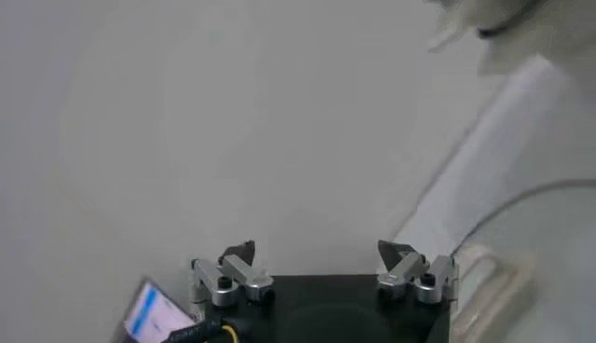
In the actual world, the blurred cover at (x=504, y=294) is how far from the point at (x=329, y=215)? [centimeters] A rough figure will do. Somewhere around 45 centimeters.
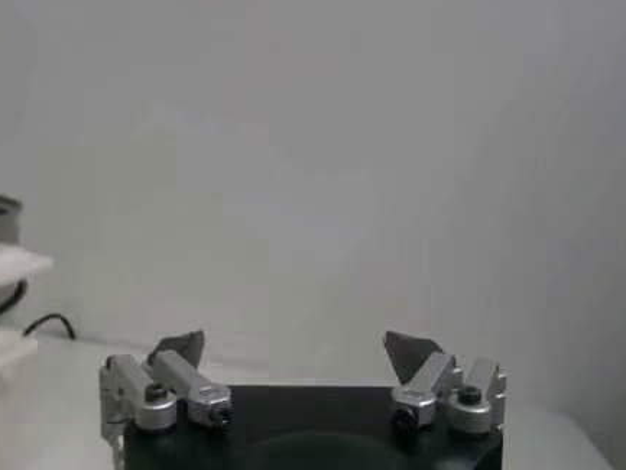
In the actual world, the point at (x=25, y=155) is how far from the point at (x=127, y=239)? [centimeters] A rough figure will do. Somewhere around 19 centimeters.
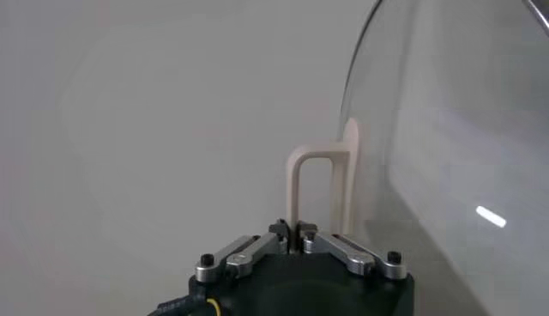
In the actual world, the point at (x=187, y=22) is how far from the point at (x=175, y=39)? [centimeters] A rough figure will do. Somewhere around 4 centimeters.
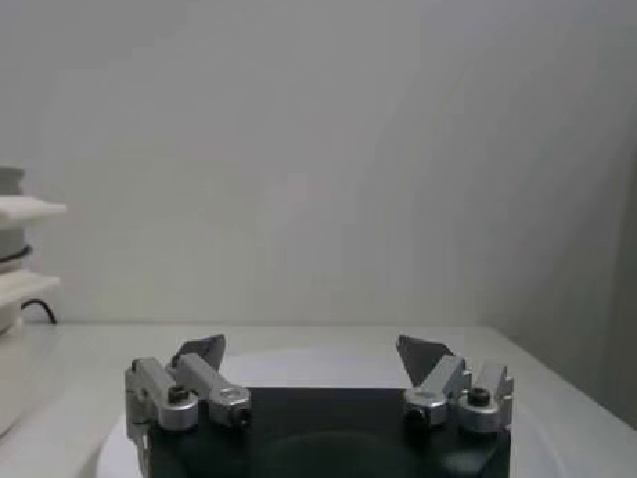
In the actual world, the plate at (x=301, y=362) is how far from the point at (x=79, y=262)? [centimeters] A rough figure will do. Somewhere around 38 centimeters.
